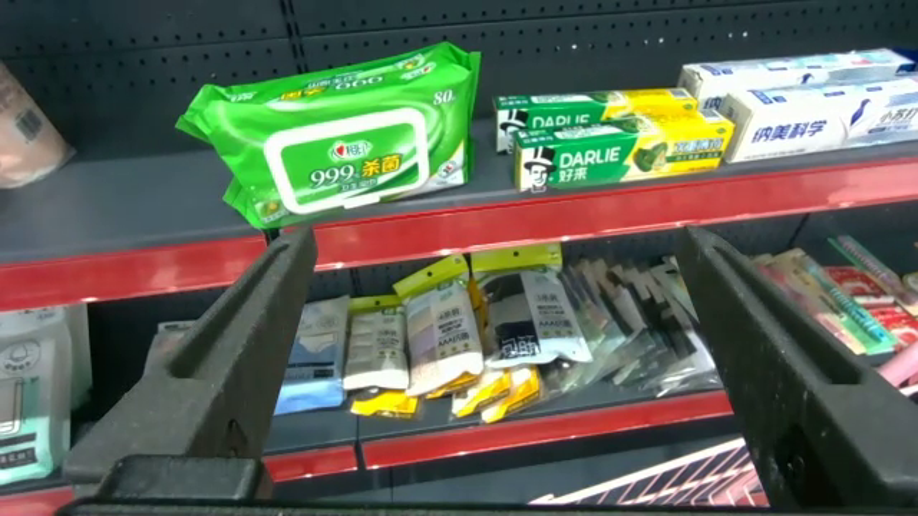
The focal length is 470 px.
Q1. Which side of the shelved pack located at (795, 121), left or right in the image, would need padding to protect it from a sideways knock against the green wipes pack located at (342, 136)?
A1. left

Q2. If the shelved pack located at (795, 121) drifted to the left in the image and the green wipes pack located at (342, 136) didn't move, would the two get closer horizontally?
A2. yes

